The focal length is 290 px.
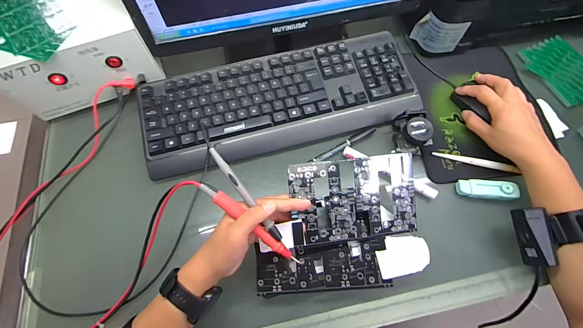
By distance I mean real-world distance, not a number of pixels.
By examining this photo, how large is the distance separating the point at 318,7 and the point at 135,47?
0.281 m

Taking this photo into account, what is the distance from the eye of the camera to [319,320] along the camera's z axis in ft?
1.184

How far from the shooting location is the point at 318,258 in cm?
37.0

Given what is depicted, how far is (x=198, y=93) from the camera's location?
447mm

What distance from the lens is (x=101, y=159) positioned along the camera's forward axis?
452 mm

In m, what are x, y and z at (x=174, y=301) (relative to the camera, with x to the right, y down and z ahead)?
(-0.124, 0.146, 0.304)

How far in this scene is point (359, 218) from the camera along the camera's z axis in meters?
0.384

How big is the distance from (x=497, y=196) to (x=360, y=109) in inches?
8.95

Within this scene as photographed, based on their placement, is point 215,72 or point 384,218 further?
point 215,72

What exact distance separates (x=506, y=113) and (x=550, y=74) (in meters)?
0.193

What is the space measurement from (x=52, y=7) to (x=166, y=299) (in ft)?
1.445

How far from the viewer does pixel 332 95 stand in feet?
1.492

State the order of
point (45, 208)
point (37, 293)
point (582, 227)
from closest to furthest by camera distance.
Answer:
point (582, 227) → point (37, 293) → point (45, 208)

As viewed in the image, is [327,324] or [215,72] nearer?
[327,324]

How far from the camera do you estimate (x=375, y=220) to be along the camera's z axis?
0.368m

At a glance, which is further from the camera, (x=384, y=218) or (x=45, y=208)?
(x=45, y=208)

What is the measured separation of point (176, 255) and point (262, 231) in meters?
0.152

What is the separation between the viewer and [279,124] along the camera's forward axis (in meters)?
0.441

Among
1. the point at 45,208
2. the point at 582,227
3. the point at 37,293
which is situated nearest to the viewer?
the point at 582,227

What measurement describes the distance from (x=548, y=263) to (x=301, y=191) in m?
0.300

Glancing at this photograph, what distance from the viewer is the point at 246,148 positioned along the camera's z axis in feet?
1.432

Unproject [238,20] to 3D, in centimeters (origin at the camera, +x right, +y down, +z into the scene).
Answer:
(-8.0, -21.5, 43.0)

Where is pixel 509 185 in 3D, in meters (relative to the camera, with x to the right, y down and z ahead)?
(0.303, 0.030, 0.398)
